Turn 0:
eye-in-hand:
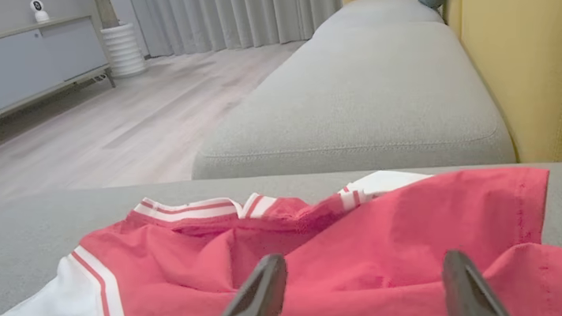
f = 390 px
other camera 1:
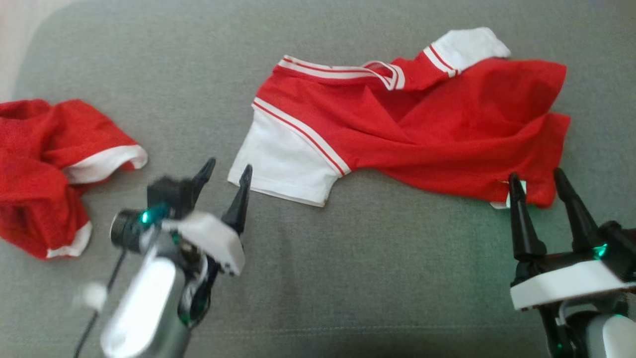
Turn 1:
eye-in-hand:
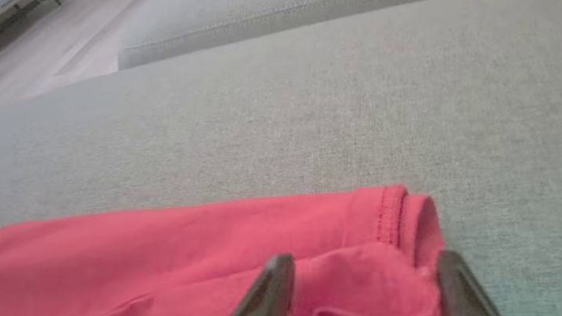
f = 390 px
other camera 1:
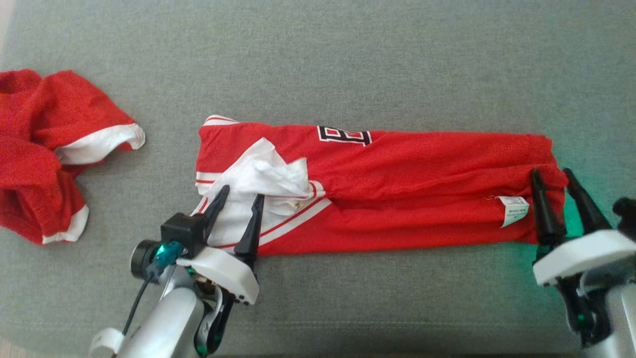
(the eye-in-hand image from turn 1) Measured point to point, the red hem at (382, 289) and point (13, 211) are 25.2 centimeters apart.
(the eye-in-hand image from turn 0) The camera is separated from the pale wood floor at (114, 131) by 220.4 centimeters.
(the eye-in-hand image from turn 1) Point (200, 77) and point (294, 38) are 8.1 centimeters apart.
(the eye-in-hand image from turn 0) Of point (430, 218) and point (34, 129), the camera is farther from point (34, 129).
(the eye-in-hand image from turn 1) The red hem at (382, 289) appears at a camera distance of 9.5 centimeters.
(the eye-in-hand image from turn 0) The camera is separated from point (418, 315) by 17.3 centimeters.
